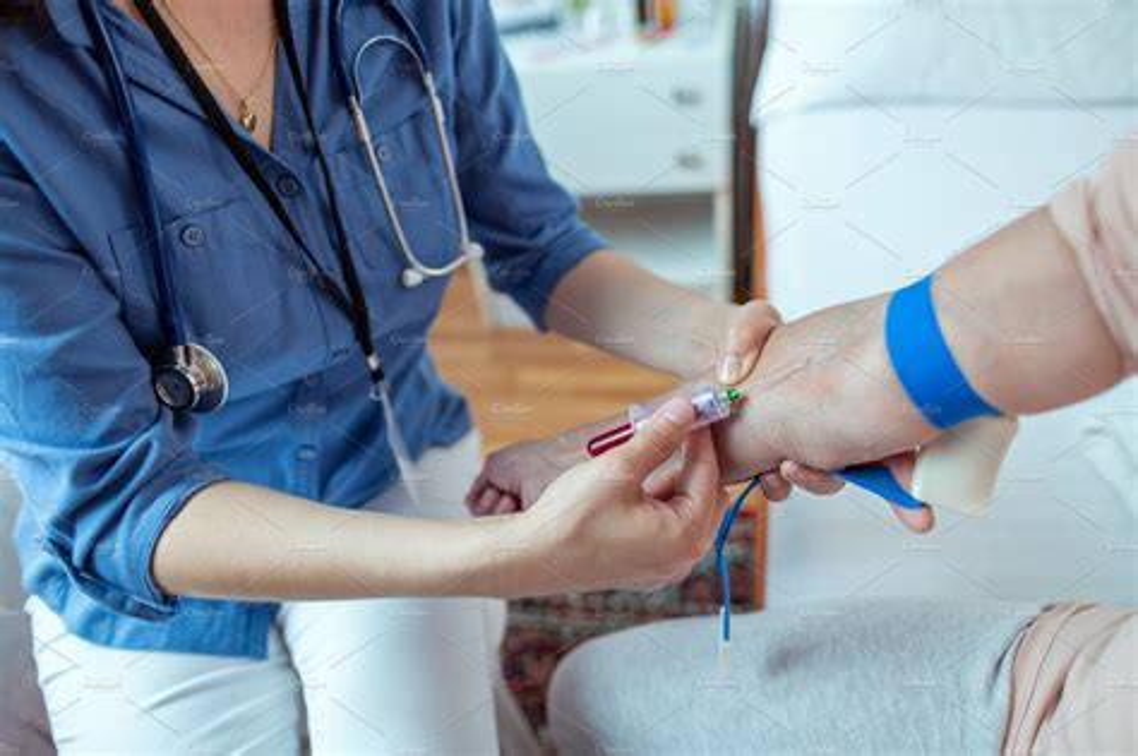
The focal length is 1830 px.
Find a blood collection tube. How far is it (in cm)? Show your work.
Pixel: (642, 411)
Edge pixels: (587, 445), (740, 392)
Size in the image = sqrt((740 - 587)^2 + (445 - 392)^2) = 162 px
True size: about 10.0 cm
Depth = focal length * true size / size in the image = 1830 * 10.0 / 162 = 113.0 cm
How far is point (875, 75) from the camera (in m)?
1.726
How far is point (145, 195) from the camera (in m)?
1.096
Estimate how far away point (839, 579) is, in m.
1.257
